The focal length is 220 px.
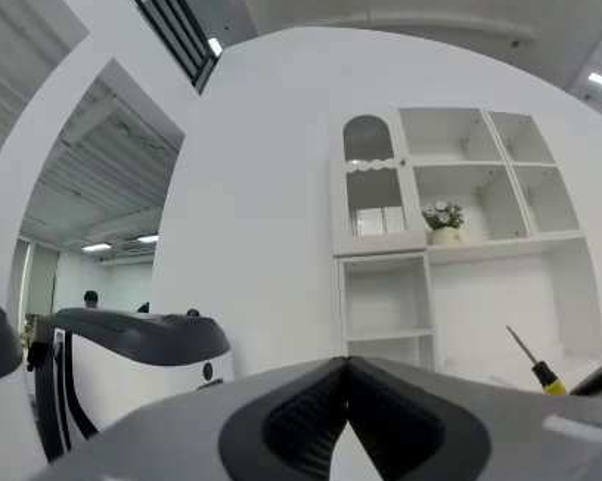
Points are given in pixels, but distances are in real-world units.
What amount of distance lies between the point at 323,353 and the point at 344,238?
482 mm

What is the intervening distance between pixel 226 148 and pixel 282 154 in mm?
421

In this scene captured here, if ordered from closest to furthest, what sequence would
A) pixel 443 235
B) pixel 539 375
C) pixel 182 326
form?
pixel 539 375
pixel 182 326
pixel 443 235

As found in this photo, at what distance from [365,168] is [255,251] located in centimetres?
61.7

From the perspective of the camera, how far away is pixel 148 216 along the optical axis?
3323 millimetres

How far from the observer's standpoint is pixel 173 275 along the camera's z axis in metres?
1.194

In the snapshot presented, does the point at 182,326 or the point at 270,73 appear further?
the point at 270,73

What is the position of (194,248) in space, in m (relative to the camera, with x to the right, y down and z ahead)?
(-0.583, 0.041, 1.196)

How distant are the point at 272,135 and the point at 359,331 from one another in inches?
45.95

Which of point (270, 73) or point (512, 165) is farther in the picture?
point (270, 73)

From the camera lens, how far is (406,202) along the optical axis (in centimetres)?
66.4

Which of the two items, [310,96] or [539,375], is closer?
[539,375]

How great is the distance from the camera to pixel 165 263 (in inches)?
48.79

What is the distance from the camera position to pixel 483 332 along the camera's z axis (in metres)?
0.662

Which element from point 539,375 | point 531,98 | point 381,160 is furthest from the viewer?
point 531,98

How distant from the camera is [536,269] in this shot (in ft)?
2.119

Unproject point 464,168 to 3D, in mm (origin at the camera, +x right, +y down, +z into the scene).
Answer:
(605, -285, 683)

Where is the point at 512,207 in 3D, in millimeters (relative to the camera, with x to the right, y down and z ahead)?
(765, -135, 588)

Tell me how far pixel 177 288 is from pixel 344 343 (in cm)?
96.5

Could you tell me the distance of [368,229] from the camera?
0.677m

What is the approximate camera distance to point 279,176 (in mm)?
1159

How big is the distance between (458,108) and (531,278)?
838 mm

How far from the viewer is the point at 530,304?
616mm
